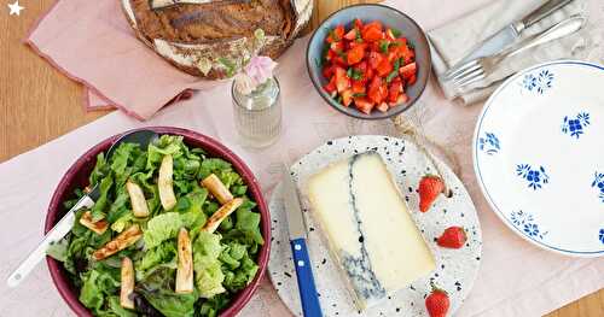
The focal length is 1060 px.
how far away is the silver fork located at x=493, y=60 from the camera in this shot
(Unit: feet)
Approx. 4.5 ft.

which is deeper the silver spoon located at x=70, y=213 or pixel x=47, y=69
Pixel x=47, y=69.

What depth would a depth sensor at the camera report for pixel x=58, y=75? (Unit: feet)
Approx. 4.6 ft.

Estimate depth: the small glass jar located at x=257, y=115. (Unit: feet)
Approx. 4.3 ft.

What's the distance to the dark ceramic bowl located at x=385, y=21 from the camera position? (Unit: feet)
Approx. 4.6 ft.

